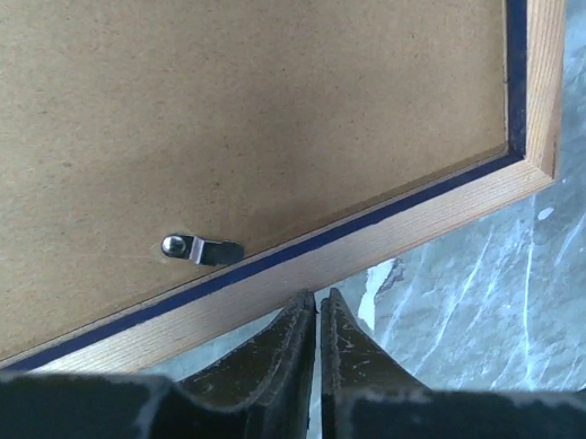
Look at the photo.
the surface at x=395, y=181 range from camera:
15.5 centimeters
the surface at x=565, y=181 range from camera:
19.6 centimeters
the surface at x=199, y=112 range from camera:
12.4 centimeters
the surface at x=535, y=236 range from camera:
20.3 centimeters
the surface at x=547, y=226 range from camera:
20.3 centimeters
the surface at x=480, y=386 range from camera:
23.5 centimeters
